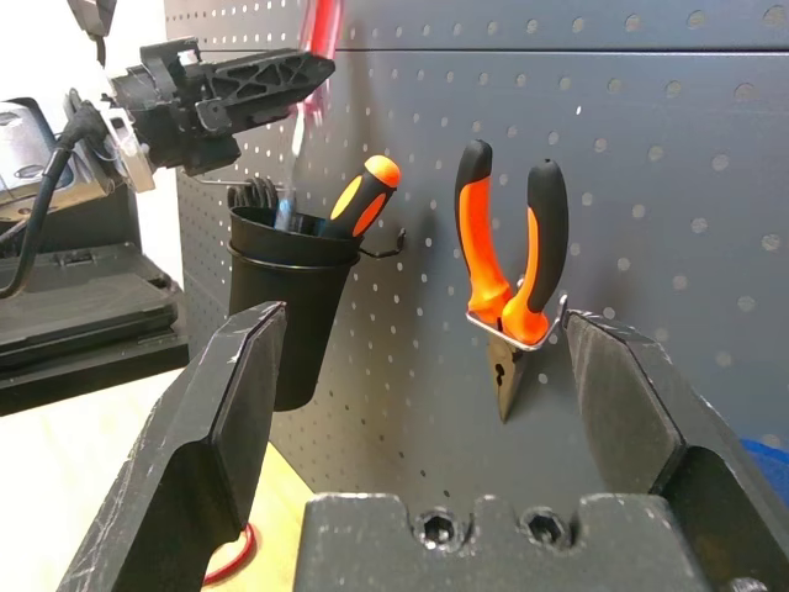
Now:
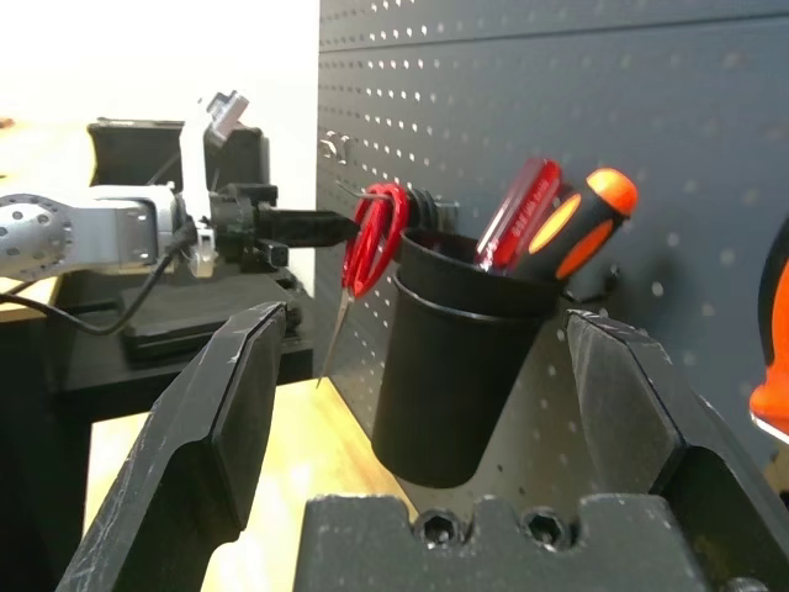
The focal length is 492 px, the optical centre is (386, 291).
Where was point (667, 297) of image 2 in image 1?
[434, 247]
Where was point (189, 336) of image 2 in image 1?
[48, 341]
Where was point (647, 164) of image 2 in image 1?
[415, 152]
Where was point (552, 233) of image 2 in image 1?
[346, 204]
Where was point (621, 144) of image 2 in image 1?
[399, 138]
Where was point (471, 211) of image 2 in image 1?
[305, 194]
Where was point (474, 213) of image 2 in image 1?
[308, 197]
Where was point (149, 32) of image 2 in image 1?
out of view
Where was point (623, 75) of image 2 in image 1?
[395, 88]
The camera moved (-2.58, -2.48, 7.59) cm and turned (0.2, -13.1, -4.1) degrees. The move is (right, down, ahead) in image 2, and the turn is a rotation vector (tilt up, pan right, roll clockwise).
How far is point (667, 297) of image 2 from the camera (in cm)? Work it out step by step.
Same point in image 1: (434, 247)
Lens distortion: small
Corrected for the turn = (434, 247) rotated by (-0.2, 13.1, 4.1) degrees = (555, 254)
Disparity in x = 555 − 667 = -112 px
Pixels from centre = 555 − 386 = 169 px
Depth = (focal length × move right − pixels from centre × move ahead) ÷ disparity = (492 × (-2.58) − 169 × 7.59) ÷ (-112) = (-1269.36 − 1282.71) ÷ (-112) = -2552.07 ÷ (-112) = 22.8 cm
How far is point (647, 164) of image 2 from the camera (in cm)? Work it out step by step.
Same point in image 1: (415, 152)
Lens distortion: small
Corrected for the turn = (415, 152) rotated by (-0.2, 13.1, 4.1) degrees = (542, 155)
Disparity in x = 542 − 647 = -105 px
Pixels from centre = 542 − 386 = 156 px
Depth = (focal length × move right − pixels from centre × move ahead) ÷ disparity = (492 × (-2.58) − 156 × 7.59) ÷ (-105) = (-1269.36 − 1184.04) ÷ (-105) = -2453.4 ÷ (-105) = 23.4 cm
